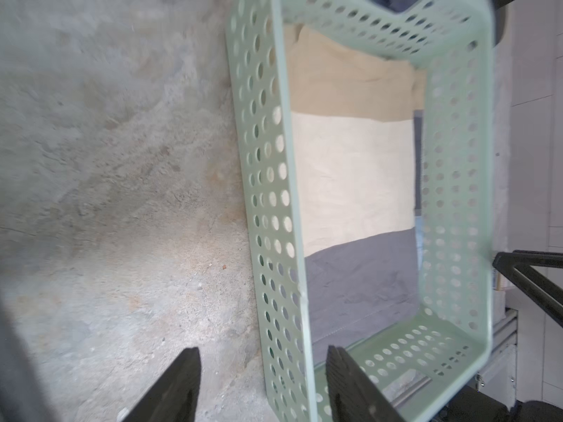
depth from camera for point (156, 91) I'd estimate 15.7 centimetres.
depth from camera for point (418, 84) I'd estimate 29.8 centimetres.
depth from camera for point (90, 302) I'd estimate 14.0 centimetres.
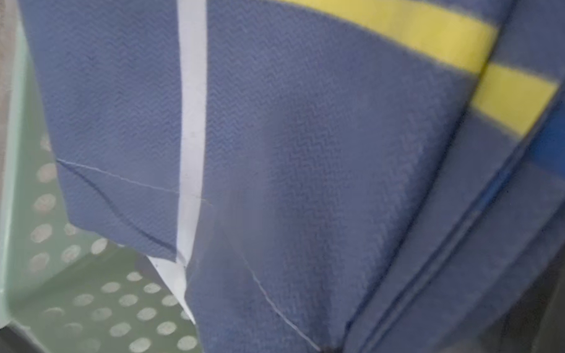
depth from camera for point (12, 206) I'd estimate 22.2 centimetres.
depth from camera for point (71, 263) I'd estimate 25.6 centimetres.
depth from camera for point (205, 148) I'd estimate 12.1 centimetres.
